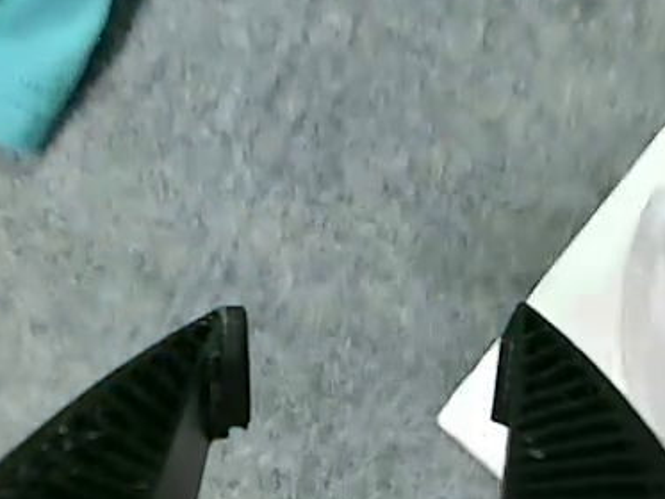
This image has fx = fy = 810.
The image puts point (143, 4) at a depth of 221 millimetres.
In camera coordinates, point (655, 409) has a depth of 226 millimetres.
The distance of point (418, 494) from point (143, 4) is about 155 millimetres.
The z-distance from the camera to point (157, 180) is 224 millimetres.
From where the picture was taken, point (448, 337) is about 226 millimetres away.
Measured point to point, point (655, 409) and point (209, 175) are 135 millimetres apart.
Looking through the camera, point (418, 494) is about 229 millimetres away.
